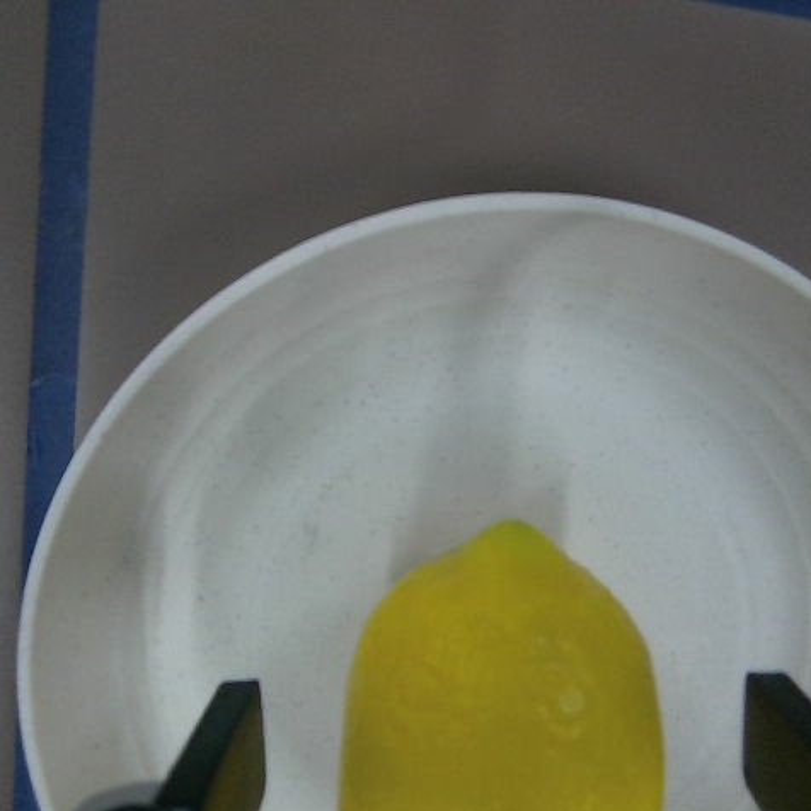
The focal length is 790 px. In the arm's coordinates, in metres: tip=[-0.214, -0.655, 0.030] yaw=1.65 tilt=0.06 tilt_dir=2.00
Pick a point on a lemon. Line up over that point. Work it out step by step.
Lemon: at (501, 702)
Spot straight below the gripper: (497, 694)
Error right in the picture ≈ -0.003 m
Error up in the picture ≈ 0.014 m
Picture right, in the arm's axes = (cos(yaw), sin(yaw)) = (cos(1.65), sin(1.65)) = (-0.079, 0.997)
Picture up, in the arm's axes = (-sin(yaw), cos(yaw)) = (-0.997, -0.079)
Move = error right * picture right + error up * picture up = -0.003 * (-0.079, 0.997) + 0.014 * (-0.997, -0.079) = (-0.014, -0.004) m
Target = tip + move = (-0.214, -0.655) + (-0.014, -0.004) = (-0.228, -0.659) m
Distance to move = sqrt((-0.014)^2 + (-0.004)^2) = 0.015 m
Lined up before moving (within 0.02 m)? 0.015 < 0.02, so yes
